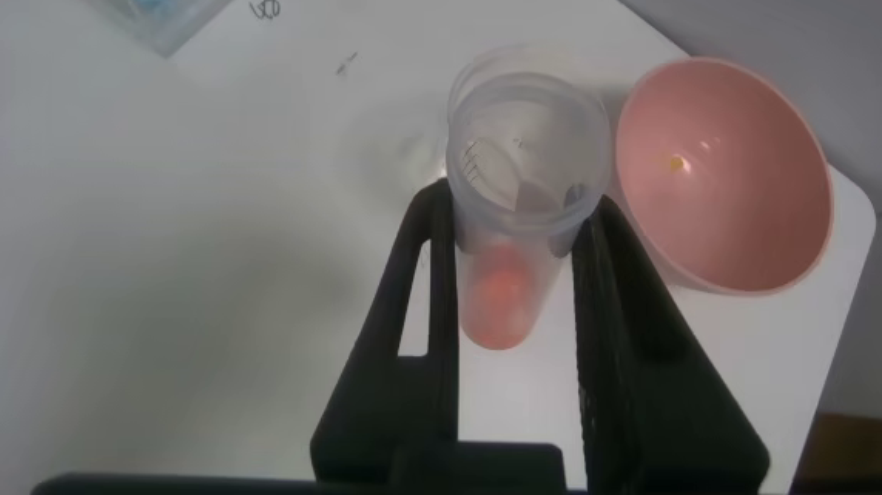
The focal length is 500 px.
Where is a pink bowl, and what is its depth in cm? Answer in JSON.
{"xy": [722, 162], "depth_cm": 35.2}
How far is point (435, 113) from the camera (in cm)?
33.8
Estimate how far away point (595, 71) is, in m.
0.379
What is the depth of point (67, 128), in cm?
28.0
